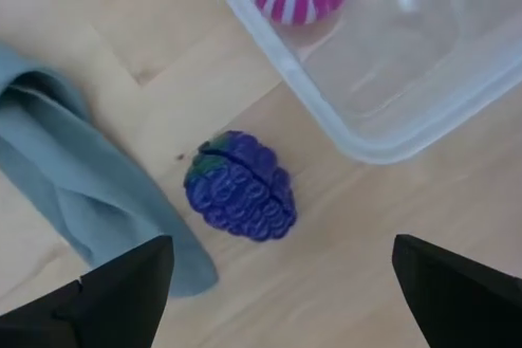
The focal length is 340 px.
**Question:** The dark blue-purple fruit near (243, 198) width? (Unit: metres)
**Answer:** ~0.054m.

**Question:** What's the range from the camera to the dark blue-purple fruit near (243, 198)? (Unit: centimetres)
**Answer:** ~15.7cm.

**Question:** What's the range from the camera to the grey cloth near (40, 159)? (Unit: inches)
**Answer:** ~7.0in.

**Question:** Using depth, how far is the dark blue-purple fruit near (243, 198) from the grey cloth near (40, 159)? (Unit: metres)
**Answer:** ~0.112m.

